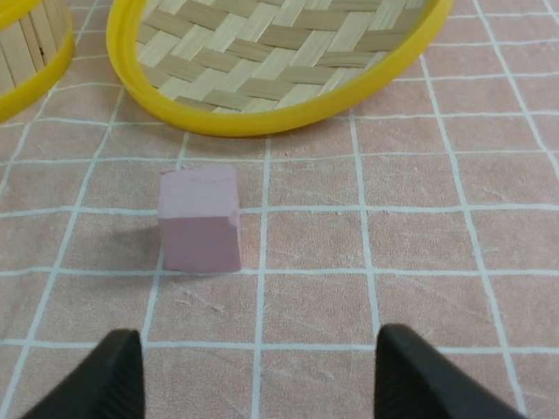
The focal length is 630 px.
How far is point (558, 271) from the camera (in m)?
0.274
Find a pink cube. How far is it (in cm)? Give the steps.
Position in the image: (199, 190)
Opposite edges: (196, 168), (200, 273)
Apparent span = sqrt((200 - 196)^2 + (273 - 168)^2) = 105 px
Real span ≈ 4.8 cm
Distance from the camera = focal length * real span / apparent span = 630 * 4.8 / 105 = 28.8 cm
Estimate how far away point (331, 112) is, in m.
0.341
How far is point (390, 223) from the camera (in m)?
0.303
